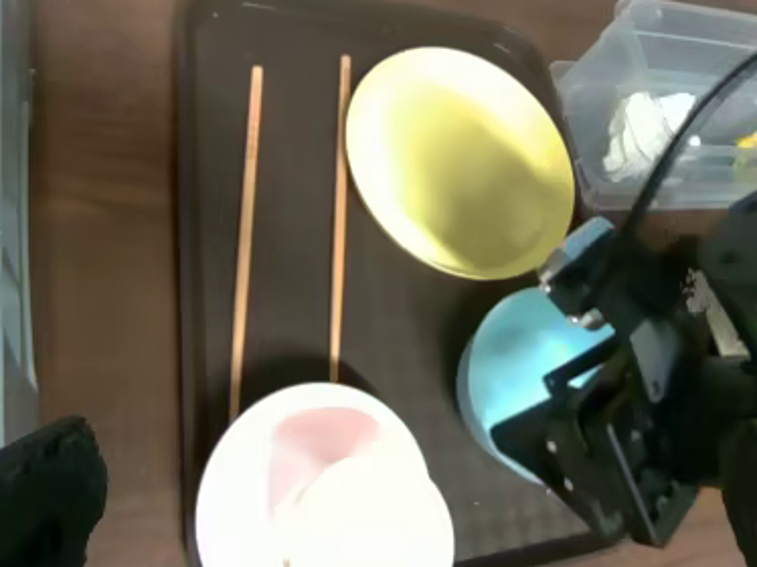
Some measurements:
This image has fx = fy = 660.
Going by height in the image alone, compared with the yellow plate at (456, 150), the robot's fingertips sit lower.
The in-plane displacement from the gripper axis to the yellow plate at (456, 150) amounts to 35 millimeters to the right and 96 millimeters down.
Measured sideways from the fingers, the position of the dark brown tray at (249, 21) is 113 millimeters to the left.
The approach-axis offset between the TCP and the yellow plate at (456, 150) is 396 millimeters.
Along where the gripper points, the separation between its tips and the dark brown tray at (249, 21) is 406 millimeters.
